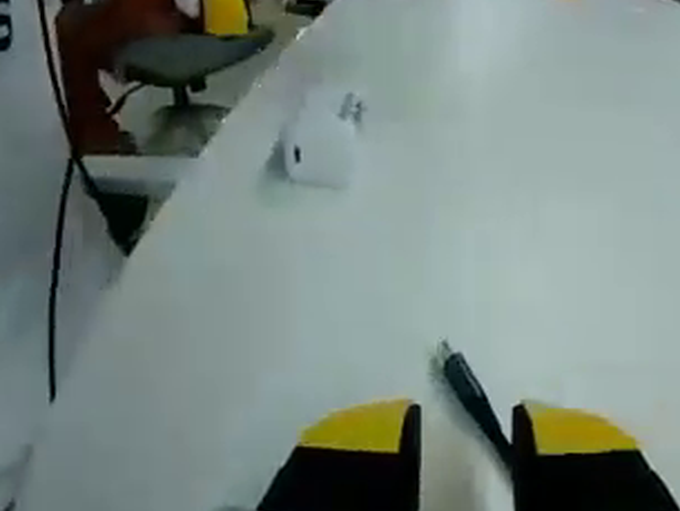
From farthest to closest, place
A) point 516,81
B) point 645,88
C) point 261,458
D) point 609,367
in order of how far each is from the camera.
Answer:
point 645,88 → point 516,81 → point 609,367 → point 261,458

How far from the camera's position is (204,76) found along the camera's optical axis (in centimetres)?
113.4

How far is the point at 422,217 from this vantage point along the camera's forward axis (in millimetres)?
230

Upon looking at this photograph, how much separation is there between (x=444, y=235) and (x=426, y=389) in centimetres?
8.6

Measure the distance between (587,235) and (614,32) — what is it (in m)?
0.622

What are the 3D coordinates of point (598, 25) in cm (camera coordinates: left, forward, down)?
(-42.1, 63.8, -39.0)

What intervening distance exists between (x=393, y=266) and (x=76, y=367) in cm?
14.0

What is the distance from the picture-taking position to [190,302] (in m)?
0.184

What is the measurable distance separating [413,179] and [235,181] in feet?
0.317

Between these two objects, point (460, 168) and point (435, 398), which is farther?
point (460, 168)

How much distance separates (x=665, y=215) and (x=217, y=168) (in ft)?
0.885

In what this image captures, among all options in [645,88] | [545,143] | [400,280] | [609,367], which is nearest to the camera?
[609,367]

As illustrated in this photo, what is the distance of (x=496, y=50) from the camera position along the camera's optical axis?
0.442 meters

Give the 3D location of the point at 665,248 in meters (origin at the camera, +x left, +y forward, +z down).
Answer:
(-0.179, 0.218, 0.000)

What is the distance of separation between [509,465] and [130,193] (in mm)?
520

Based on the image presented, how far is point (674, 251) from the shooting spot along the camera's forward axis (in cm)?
21.6

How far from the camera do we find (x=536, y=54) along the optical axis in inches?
17.70

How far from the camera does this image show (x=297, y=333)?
17.6cm

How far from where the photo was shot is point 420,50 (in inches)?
16.28

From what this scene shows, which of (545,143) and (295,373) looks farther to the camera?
(545,143)

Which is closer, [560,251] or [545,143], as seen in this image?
[560,251]

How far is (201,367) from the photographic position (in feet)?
0.536

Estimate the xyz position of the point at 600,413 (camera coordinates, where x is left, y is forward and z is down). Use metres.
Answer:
(-0.092, 0.149, 0.062)
